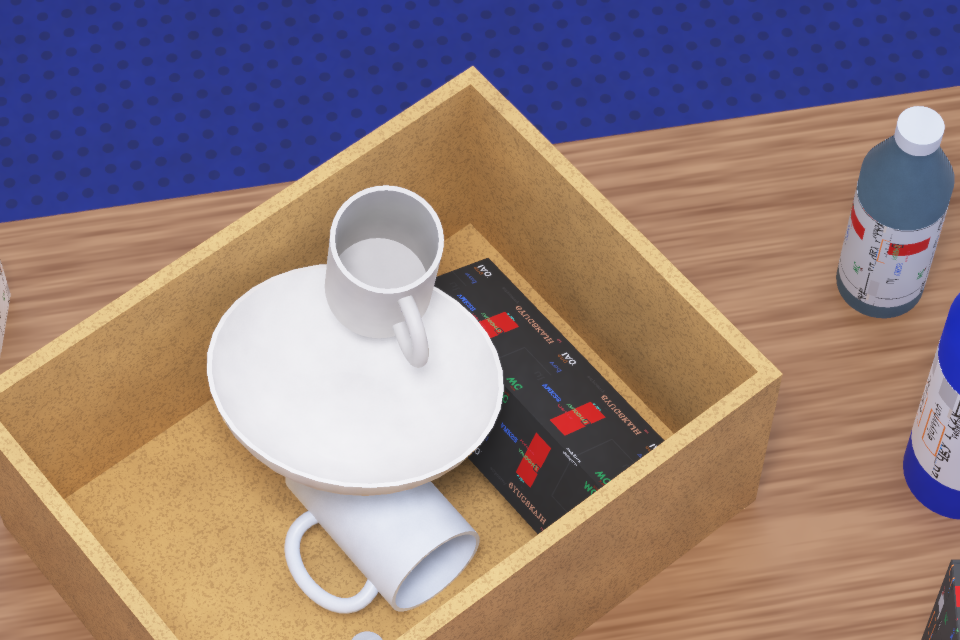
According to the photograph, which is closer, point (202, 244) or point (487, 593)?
point (487, 593)

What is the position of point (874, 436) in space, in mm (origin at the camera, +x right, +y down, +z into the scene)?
(267, 79, 1740)

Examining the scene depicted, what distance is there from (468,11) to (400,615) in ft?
4.03

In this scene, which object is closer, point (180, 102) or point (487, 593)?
point (487, 593)

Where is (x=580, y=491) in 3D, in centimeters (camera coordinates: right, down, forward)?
(6.4, 10.8, 162.3)

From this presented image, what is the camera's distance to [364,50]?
9.023 feet

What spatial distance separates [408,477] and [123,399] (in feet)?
0.67

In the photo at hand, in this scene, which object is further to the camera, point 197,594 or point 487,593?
point 197,594

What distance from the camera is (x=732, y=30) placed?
9.075 feet

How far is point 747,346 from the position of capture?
1.58m

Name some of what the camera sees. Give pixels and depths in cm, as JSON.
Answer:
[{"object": "mug", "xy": [385, 544], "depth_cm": 162.1}, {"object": "bowl", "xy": [350, 389], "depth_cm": 165.9}]

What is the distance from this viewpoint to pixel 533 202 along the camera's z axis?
1.71 m

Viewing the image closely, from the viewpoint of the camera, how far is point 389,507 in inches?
64.06

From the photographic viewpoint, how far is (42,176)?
2.67 meters

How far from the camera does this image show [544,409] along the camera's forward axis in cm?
164.3

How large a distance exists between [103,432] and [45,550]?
9.8cm

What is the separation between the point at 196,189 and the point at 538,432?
3.588ft

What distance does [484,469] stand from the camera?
1684 mm
